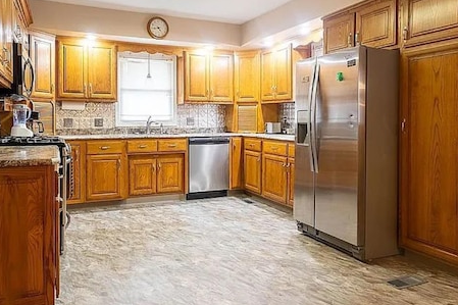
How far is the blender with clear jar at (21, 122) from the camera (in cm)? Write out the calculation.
Endpoints: (21, 104), (21, 137)
True size ≈ 36.7 cm
Size in the image = 137 − 104 = 33 px
Focal length ≈ 380 px
Distance = focal length × true size ÷ size in the image = 380 × 36.7 ÷ 33 = 422.6 cm
